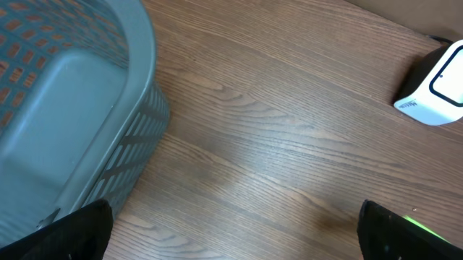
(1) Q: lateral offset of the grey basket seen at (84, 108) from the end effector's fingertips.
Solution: 27.7 cm left, more or less.
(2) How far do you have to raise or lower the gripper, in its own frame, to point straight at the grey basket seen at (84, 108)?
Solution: It's 8.0 cm down.
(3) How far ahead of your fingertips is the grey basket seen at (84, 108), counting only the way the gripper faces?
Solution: About 33.4 cm along the axis.
